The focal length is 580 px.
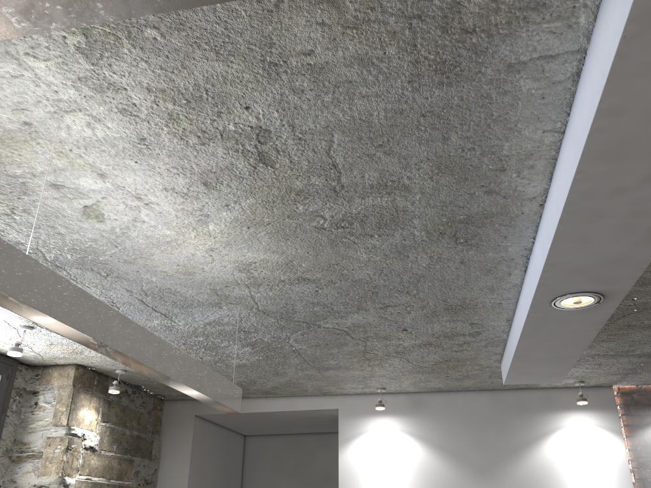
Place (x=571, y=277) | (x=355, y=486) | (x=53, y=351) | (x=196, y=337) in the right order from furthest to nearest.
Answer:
(x=355, y=486) → (x=53, y=351) → (x=196, y=337) → (x=571, y=277)

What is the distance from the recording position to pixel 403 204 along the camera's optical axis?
197cm

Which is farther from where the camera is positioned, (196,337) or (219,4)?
(196,337)

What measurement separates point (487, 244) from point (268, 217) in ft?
2.81

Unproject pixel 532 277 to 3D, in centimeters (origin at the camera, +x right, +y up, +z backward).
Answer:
(83, -13, -233)

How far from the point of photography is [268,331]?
10.8 feet

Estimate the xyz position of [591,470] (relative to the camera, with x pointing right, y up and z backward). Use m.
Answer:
(1.98, -1.68, -4.30)

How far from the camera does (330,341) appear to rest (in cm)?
346

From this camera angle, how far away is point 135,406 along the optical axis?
183 inches

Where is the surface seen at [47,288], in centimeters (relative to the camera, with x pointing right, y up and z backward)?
(-69, -11, -142)

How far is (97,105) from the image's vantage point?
1506mm

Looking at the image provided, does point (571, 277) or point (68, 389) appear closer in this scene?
point (571, 277)

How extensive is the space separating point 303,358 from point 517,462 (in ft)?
6.38

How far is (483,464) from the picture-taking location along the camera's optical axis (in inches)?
176

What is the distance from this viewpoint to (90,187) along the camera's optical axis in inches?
74.0

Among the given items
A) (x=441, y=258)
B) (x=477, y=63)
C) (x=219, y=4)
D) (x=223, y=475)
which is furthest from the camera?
(x=223, y=475)

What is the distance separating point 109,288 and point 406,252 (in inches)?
55.1

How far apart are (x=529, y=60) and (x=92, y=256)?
1818mm

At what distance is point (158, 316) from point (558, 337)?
81.1 inches

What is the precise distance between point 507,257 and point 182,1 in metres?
1.69

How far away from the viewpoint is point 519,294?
2724 millimetres

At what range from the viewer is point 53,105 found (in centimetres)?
151

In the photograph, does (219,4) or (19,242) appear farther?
(19,242)
